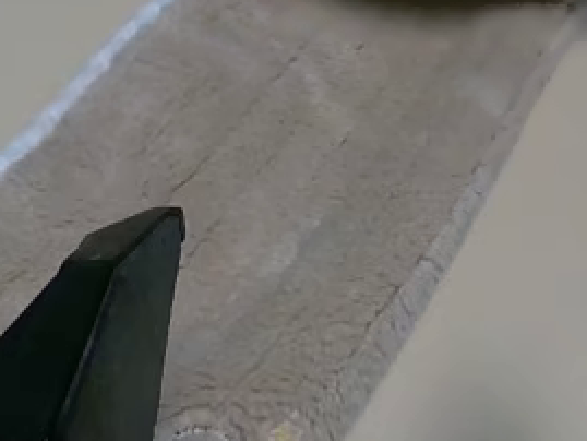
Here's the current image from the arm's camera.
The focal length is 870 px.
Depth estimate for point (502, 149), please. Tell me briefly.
Point (502, 149) appears at a camera distance of 23.9 centimetres.
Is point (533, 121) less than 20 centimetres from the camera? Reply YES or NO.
NO
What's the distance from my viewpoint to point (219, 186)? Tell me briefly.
The depth of point (219, 186) is 22.3 centimetres.
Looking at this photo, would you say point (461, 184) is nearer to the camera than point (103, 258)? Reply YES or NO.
NO
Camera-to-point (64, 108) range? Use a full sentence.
From the look of it, point (64, 108) is 24.8 centimetres from the camera.
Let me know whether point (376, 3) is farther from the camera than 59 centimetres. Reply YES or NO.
NO
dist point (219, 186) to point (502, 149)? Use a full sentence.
Taking depth into account, point (219, 186) and point (502, 149) are 8.0 centimetres apart.
